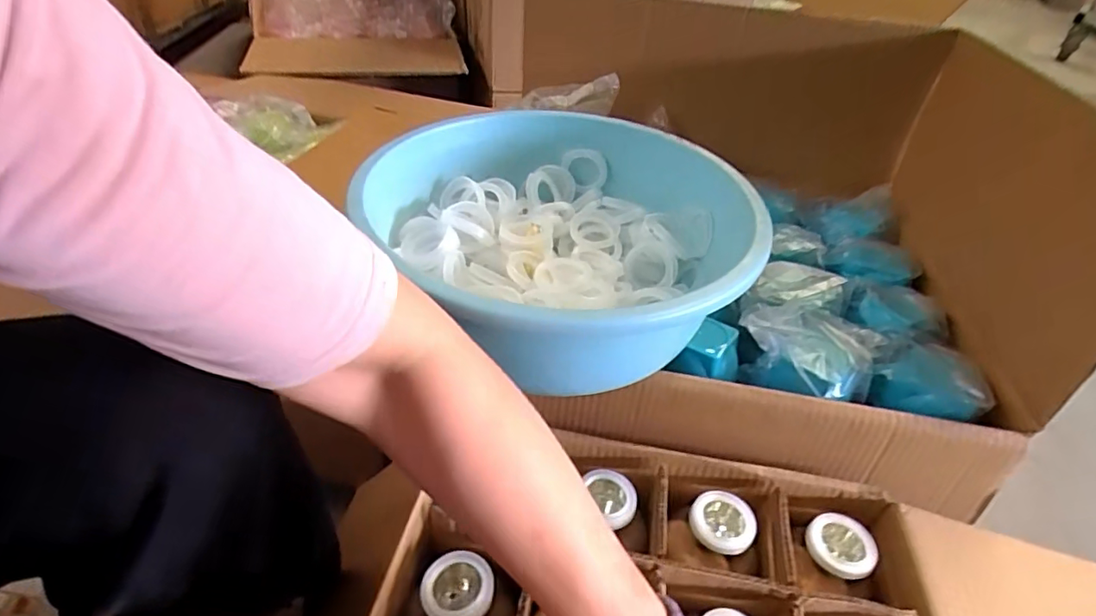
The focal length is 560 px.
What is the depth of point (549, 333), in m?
0.48
